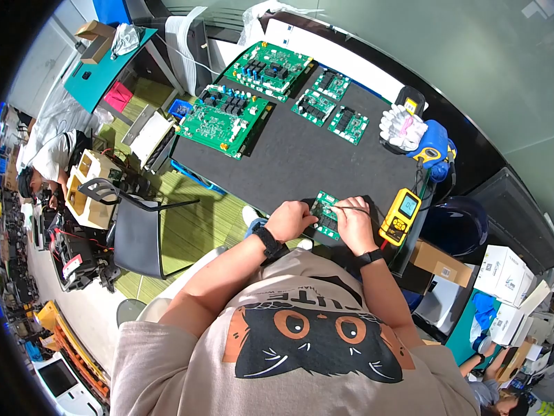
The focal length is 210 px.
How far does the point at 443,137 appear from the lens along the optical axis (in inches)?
15.79

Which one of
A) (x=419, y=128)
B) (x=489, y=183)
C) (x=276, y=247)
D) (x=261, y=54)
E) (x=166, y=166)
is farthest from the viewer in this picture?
(x=166, y=166)

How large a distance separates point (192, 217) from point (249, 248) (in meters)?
1.164

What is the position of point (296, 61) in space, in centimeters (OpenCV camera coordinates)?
(3.9, -41.5, 49.8)

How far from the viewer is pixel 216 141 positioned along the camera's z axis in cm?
48.7

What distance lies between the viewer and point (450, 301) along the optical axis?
750 millimetres

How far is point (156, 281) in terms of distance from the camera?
4.368 feet

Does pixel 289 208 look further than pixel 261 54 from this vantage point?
No

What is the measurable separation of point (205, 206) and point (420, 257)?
4.125 feet

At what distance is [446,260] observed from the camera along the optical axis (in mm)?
554

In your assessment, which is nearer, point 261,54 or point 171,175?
point 261,54

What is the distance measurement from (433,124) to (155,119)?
1299 mm

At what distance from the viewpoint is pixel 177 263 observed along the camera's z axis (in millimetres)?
1356

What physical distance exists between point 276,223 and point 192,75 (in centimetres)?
140.3

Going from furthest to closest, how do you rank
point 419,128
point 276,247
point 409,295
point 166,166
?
point 166,166
point 409,295
point 419,128
point 276,247

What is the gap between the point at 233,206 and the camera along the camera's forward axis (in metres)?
1.363

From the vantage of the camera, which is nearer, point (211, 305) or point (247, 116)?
point (211, 305)

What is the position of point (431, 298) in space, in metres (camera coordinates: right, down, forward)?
(0.888, 0.545, 0.926)

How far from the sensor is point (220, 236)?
1.360 m

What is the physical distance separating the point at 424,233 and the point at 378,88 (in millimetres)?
752

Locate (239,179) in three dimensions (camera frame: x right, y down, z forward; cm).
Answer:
(-9.3, -6.9, 51.7)

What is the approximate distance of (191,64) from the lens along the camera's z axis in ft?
3.625

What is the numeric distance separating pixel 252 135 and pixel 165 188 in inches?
44.44
